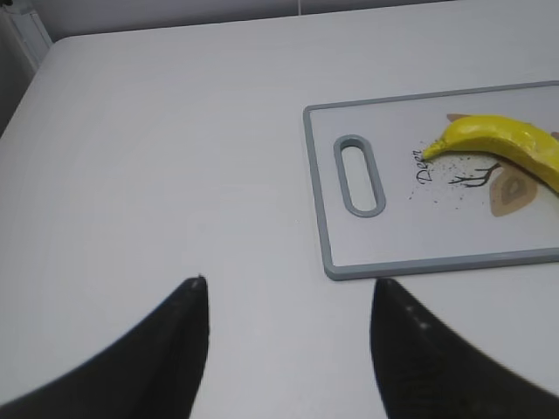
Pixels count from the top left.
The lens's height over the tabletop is 33.9 cm.
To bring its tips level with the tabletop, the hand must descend 22.5 cm.
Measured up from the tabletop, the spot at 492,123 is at 3.5 cm.
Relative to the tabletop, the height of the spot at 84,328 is 0.0 cm.
